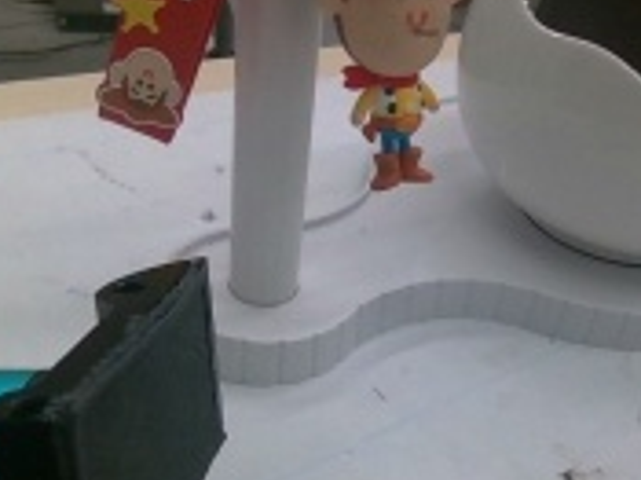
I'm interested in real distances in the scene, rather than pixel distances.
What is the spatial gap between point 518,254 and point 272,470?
0.389 ft

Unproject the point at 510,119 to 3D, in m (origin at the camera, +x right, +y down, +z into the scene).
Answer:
(0.060, -0.038, 0.246)

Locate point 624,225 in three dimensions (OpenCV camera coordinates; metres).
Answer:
(0.096, -0.005, 0.242)

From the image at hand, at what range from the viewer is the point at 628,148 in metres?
0.222

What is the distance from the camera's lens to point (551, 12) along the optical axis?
246 millimetres

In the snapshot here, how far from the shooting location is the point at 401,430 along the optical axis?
0.706ft

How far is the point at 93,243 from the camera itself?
0.275 meters

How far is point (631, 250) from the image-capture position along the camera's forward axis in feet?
0.838

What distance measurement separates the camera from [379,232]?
273mm

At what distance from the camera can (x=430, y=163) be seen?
12.63 inches

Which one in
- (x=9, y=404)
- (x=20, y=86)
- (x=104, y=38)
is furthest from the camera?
(x=104, y=38)

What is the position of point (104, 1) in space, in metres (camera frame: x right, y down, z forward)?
(-0.523, -0.586, 2.111)

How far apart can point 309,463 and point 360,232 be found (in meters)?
0.093

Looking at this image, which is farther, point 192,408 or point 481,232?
point 481,232

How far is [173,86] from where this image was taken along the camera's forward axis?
0.180 meters

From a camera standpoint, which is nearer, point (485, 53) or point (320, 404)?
point (320, 404)

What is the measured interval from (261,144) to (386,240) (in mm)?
73

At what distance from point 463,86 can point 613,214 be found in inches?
2.64

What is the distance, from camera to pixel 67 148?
0.326 meters

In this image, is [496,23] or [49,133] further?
[49,133]

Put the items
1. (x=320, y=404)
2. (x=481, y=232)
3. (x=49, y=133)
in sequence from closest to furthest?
1. (x=320, y=404)
2. (x=481, y=232)
3. (x=49, y=133)

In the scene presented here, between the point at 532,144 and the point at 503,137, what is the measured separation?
12 millimetres

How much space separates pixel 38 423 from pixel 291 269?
16.4cm
